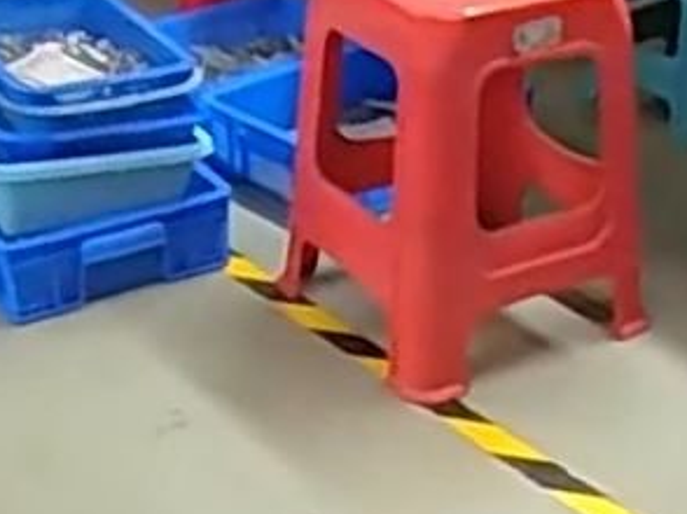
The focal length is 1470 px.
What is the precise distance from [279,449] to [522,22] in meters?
0.51

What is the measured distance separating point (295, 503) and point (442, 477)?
15.2cm

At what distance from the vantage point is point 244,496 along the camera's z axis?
1.48 m

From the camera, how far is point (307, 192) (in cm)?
174.3

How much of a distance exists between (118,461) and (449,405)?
352 mm

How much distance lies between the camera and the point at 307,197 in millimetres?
1749

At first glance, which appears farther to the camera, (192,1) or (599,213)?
(192,1)

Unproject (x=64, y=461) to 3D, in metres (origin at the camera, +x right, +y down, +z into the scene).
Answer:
(-0.286, 0.211, 1.538)

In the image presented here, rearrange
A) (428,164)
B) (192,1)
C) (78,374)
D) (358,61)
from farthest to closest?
1. (192,1)
2. (358,61)
3. (78,374)
4. (428,164)

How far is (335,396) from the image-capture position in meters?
1.63

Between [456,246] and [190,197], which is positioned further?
[190,197]

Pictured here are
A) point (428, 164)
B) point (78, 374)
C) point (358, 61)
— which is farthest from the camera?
point (358, 61)

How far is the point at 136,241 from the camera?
1802 mm

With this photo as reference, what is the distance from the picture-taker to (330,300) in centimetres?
179.1

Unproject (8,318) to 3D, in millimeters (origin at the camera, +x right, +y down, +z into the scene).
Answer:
(-391, 73, 1760)

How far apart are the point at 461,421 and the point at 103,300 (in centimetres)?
51.1

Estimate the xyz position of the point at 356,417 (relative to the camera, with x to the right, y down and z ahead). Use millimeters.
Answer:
(14, 173, 1590)

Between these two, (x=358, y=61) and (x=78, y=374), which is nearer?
(x=78, y=374)

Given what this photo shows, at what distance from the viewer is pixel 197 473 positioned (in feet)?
4.99

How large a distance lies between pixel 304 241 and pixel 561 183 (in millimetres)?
312

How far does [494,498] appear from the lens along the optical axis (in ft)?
4.80

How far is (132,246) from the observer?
180.0 cm

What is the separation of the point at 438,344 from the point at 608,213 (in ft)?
0.81
